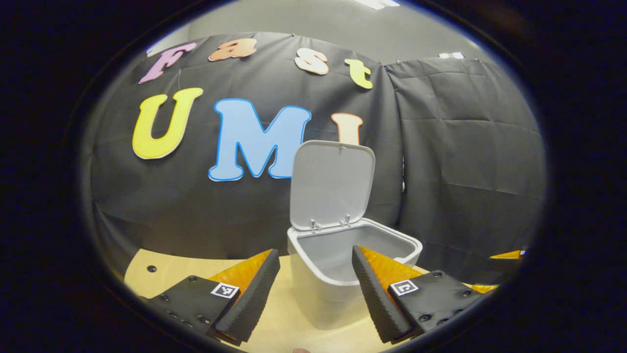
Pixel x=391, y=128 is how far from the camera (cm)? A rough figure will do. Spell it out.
seventy-five centimetres
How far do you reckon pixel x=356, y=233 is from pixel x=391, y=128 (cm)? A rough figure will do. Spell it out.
seventy centimetres
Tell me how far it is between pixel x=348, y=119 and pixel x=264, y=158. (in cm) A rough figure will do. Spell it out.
forty-four centimetres
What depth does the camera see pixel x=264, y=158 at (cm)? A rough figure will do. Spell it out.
fifty-four centimetres
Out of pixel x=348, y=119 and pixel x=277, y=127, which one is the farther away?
pixel x=348, y=119
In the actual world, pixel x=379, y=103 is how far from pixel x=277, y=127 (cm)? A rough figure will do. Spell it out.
sixty-five centimetres
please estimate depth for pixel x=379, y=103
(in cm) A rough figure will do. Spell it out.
seventy-six centimetres
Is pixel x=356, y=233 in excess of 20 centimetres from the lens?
yes
